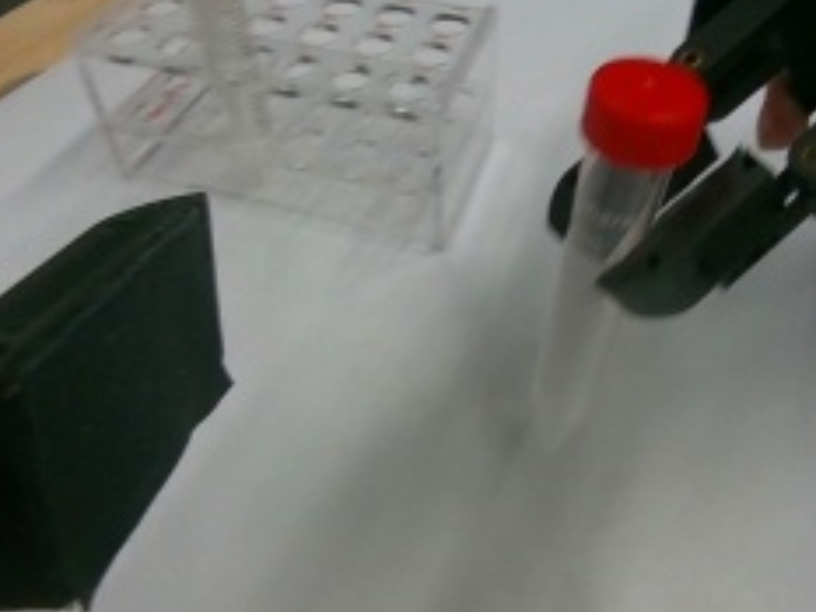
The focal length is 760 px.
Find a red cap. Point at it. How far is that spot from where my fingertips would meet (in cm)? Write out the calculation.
Where the fingertips would meet: at (551, 254), depth ≈ 11.4 cm
Red cap: at (642, 120), depth ≈ 12.8 cm
Ahead = object depth − fingertip depth = 12.8 − 11.4 = 1.4 cm
Right of the fingertips ≈ 1.7 cm
Down from the fingertips ≈ -2.2 cm
Distance = √(ahead² + right² + down²) = √(1.4² + 1.7² + (-2.2)²) = 3.1 cm
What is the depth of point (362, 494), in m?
0.244
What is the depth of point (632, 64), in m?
0.139
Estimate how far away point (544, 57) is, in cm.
42.8
